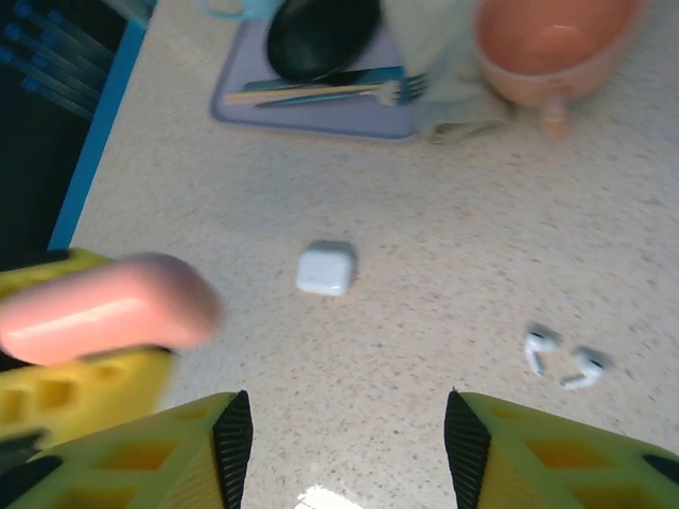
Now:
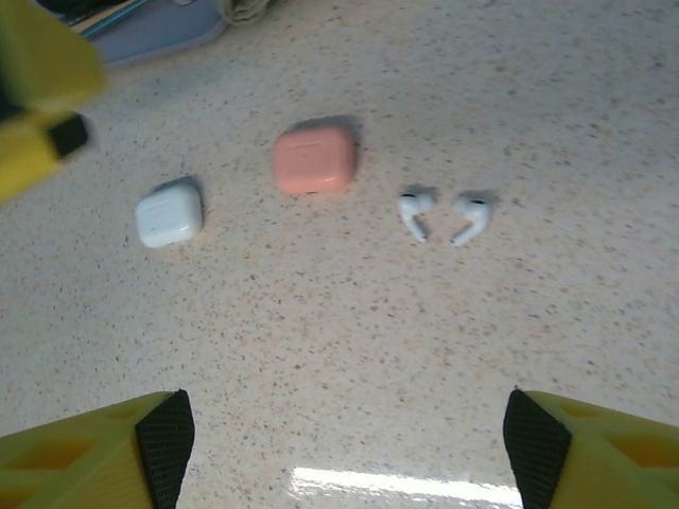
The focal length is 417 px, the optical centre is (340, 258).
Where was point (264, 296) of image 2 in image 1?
[385, 364]
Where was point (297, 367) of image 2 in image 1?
[395, 432]
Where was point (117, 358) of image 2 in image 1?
[242, 365]
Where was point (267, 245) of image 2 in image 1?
[400, 324]
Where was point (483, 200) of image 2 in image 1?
[599, 363]
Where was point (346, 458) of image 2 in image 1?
out of view
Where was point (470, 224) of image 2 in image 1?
[582, 376]
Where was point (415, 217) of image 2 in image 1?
[535, 353]
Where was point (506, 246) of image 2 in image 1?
[608, 405]
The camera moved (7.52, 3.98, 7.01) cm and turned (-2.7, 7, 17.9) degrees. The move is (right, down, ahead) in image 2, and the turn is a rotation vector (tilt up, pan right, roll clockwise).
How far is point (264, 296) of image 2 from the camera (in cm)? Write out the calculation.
Same point in image 1: (385, 364)
Lens distortion: small
Corrected for the turn = (385, 364) rotated by (2.7, -7, -17.9) degrees = (361, 332)
Disparity in x = 361 - 264 = 97 px
Pixels from centre = 361 - 340 = 21 px
Depth = (focal length * move right - pixels from centre * move ahead) / disparity = (417 * 7.52 - 21 * 7.01) / 97 = (3135.84 - 147.21) / 97 = 2988.63 / 97 = 30.8 cm
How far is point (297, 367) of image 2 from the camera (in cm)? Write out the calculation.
Same point in image 1: (395, 432)
Lens distortion: small
Corrected for the turn = (395, 432) rotated by (2.7, -7, -17.9) degrees = (390, 391)
Disparity in x = 390 - 297 = 93 px
Pixels from centre = 390 - 340 = 50 px
Depth = (focal length * move right - pixels from centre * move ahead) / disparity = (417 * 7.52 - 50 * 7.01) / 93 = (3135.84 - 350.5) / 93 = 2785.34 / 93 = 29.9 cm
